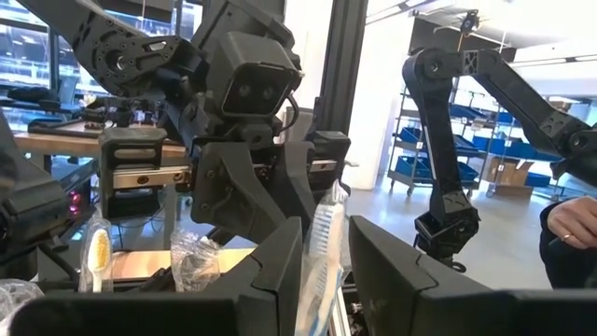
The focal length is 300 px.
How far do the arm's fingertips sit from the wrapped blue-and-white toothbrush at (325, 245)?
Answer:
roughly 24 mm
